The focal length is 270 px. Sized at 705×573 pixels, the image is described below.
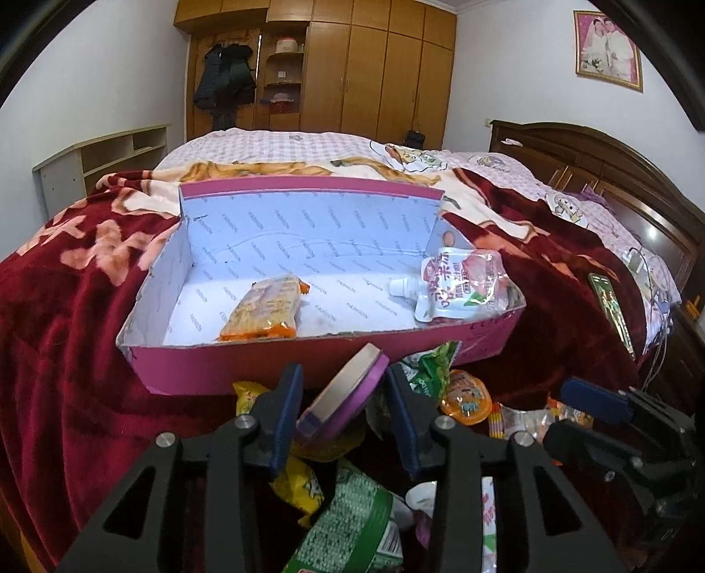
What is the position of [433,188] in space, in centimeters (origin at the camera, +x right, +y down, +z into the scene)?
(9.9, -12.0, 25.9)

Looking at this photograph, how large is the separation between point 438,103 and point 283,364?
3.299 meters

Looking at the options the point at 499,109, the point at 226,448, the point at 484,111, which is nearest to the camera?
the point at 226,448

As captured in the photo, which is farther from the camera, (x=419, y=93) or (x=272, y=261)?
(x=419, y=93)

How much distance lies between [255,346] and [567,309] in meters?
0.290

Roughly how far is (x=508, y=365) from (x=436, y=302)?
0.284 ft

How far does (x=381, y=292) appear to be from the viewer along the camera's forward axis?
24.8cm

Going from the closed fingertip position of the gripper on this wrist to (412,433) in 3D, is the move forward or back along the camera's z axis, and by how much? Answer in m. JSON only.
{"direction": "back", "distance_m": 0.056}

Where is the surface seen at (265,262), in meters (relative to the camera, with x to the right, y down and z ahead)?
(-0.078, -0.040, 0.273)

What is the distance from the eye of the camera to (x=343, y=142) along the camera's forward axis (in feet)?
2.798

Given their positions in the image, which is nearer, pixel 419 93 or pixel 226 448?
pixel 226 448

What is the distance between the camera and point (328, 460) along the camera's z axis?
106mm

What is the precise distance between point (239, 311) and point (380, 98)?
2986 millimetres

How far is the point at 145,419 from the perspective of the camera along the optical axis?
121 mm

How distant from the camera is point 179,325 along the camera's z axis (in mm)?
189

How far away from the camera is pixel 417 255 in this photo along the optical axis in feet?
1.039

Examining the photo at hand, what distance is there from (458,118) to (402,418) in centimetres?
314.9

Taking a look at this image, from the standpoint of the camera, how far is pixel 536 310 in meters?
0.228

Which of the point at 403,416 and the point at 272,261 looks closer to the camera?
the point at 403,416

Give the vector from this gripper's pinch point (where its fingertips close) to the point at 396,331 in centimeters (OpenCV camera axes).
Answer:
(3.0, -1.9, 1.0)

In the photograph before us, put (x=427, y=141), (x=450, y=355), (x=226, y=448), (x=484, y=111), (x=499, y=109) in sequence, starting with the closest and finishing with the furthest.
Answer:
(x=226, y=448), (x=450, y=355), (x=499, y=109), (x=484, y=111), (x=427, y=141)

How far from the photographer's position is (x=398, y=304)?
23.7cm

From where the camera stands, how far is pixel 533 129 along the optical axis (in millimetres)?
1267

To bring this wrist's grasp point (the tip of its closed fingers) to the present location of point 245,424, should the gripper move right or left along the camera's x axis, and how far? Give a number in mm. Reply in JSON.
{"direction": "left", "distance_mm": 30}

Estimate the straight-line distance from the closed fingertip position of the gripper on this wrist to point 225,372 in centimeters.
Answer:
6.2

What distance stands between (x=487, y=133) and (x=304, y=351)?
2.675 meters

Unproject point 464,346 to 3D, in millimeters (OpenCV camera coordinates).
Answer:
(84, 31, 170)
